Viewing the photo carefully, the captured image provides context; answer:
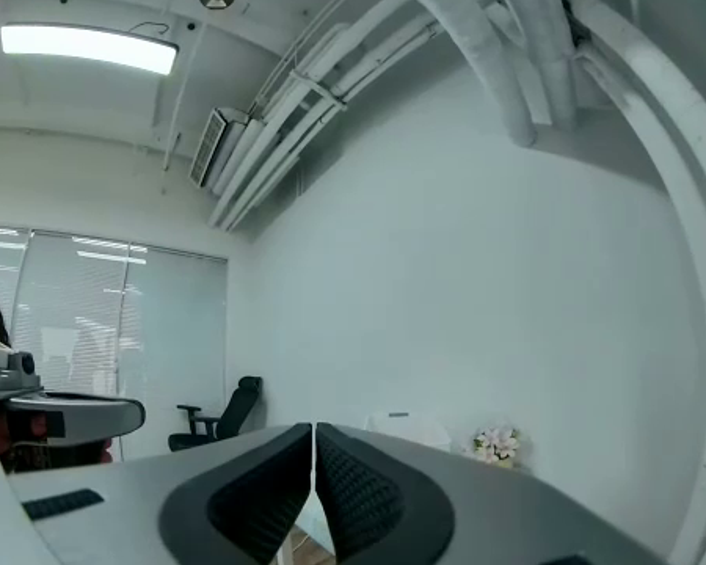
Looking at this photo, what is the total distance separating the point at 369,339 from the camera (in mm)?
1256

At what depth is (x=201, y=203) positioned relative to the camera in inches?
93.38

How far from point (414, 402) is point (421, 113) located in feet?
4.983

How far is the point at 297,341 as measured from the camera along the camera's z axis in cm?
173.3

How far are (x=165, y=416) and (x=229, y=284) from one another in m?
1.552

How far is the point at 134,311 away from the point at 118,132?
189.2 cm

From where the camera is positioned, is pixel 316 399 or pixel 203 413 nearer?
pixel 316 399

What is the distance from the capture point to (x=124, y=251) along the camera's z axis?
168.6cm

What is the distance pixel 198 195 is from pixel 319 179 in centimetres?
161.5

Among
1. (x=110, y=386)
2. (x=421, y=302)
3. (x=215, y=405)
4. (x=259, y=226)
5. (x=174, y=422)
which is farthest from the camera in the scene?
(x=259, y=226)

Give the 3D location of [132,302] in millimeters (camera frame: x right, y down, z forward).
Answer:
(-2074, 146, 1661)

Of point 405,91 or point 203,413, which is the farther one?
point 203,413

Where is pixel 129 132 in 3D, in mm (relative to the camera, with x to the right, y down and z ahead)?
(-2178, -1625, 1569)

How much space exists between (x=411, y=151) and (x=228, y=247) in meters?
2.197

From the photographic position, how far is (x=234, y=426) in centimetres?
175.4

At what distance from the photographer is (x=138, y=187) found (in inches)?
73.60

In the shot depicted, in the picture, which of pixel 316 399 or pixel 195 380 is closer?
pixel 316 399

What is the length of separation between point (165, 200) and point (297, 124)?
5.862ft

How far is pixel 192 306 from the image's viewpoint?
2084mm

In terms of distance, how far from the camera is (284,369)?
70.99 inches

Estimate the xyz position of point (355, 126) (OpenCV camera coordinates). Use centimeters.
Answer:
(4.8, -116.3, 162.8)

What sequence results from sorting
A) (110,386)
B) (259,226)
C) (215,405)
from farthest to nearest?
(259,226)
(215,405)
(110,386)

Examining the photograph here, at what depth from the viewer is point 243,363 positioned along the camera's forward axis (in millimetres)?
2305
